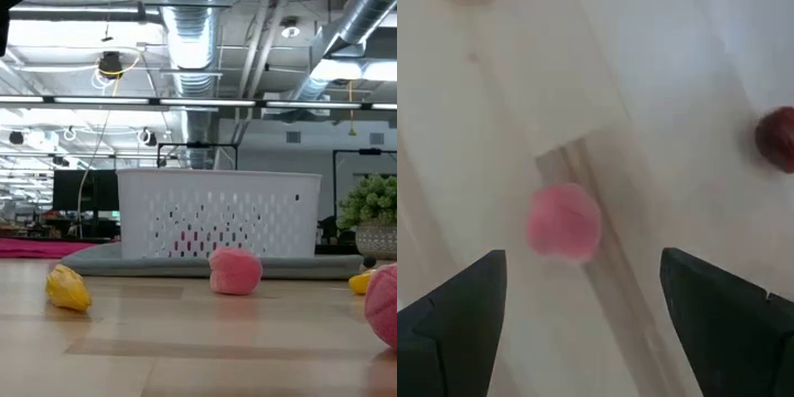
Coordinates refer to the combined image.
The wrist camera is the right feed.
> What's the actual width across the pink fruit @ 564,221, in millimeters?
30 mm
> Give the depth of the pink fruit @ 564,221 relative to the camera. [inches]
5 in
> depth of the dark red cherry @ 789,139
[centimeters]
12 cm
